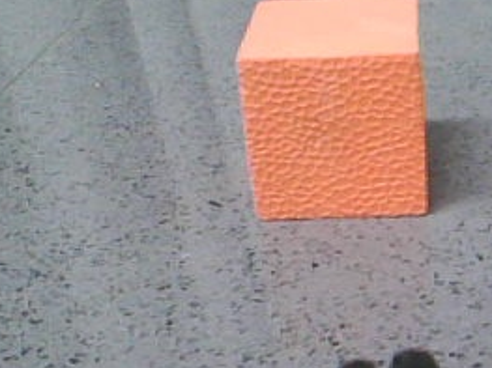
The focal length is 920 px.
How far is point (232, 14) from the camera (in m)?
0.535
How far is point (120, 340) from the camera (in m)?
0.262
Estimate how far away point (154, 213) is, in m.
0.327
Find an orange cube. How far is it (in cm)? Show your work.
Position in the image: (333, 101)
Opposite edges: (243, 111), (423, 103)
Apparent span = sqrt((423 - 243)**2 + (111 - 103)**2) = 180 px
Actual span ~ 5.8 cm
Depth = focal length * actual span / apparent span = 920 * 5.8 / 180 = 29.6 cm
